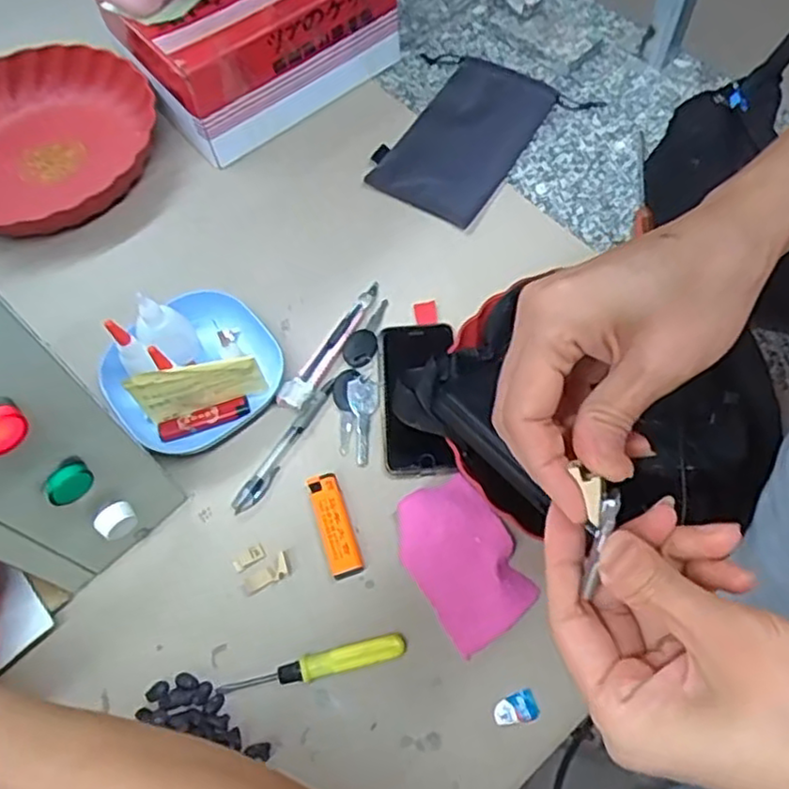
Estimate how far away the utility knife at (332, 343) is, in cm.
61.0
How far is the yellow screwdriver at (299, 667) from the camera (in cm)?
49.5
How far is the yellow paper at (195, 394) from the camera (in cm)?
55.1
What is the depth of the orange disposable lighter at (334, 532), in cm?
53.9
